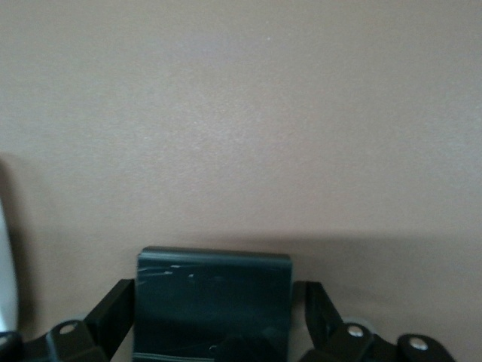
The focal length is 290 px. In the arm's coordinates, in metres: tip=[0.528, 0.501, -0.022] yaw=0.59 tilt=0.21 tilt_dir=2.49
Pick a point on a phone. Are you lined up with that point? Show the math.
Phone: at (214, 302)
Going straight down, the gripper lands at: (223, 288)
Offset right in the picture ~ -0.001 m
Offset up in the picture ~ 0.003 m
Picture right, in the arm's axes = (cos(yaw), sin(yaw)) = (cos(0.59), sin(0.59)) = (0.831, 0.556)
Picture up, in the arm's axes = (-sin(yaw), cos(yaw)) = (-0.556, 0.831)
Move = offset right * picture right + offset up * picture up = -0.001 * (0.831, 0.556) + 0.003 * (-0.556, 0.831) = (-0.002, 0.002) m
Target = tip + move = (0.528, 0.501) + (-0.002, 0.002) = (0.526, 0.503) m
Distance to move = sqrt((-0.002)**2 + 0.002**2) = 0.003 m
Lined up (within 0.02 m)? 0.003 < 0.02, so yes
